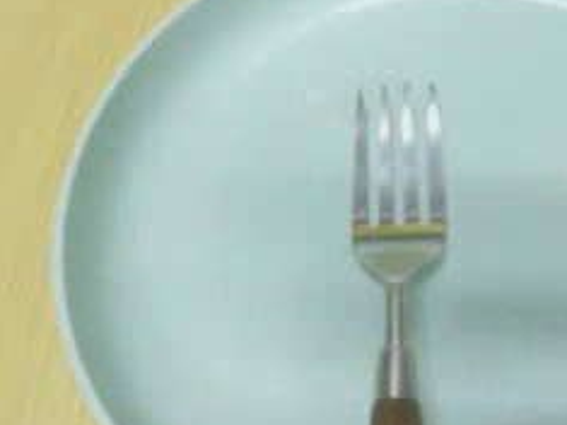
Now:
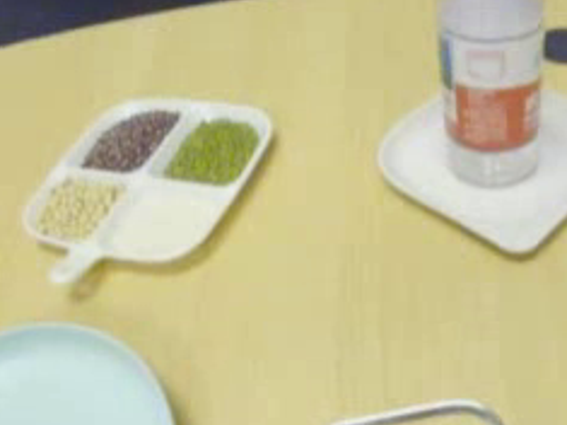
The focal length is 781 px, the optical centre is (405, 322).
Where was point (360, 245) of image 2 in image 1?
out of view
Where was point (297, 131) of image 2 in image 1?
out of view
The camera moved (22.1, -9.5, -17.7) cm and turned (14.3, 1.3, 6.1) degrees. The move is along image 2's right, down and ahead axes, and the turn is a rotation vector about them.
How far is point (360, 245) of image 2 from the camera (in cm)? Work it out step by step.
Match in image 1: out of view, so can't triangulate
Depth by eye ≈ 47.5 cm
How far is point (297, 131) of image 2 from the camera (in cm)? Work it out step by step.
Match in image 1: out of view, so can't triangulate
Depth by eye ≈ 55.5 cm
